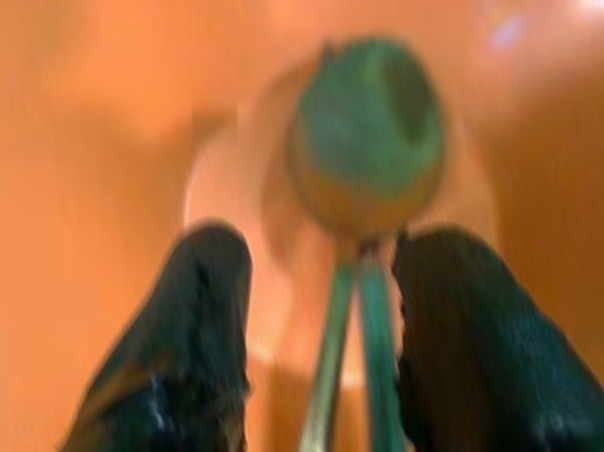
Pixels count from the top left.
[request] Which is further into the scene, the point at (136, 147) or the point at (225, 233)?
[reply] The point at (136, 147).
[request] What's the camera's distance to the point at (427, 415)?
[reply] ~8.0 centimeters.
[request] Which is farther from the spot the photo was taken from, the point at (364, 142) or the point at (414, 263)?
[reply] The point at (364, 142).
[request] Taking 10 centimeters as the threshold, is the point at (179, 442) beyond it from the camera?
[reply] No.
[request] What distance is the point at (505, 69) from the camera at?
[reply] ~16.4 centimeters.
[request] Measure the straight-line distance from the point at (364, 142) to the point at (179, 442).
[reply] ~9.2 centimeters.
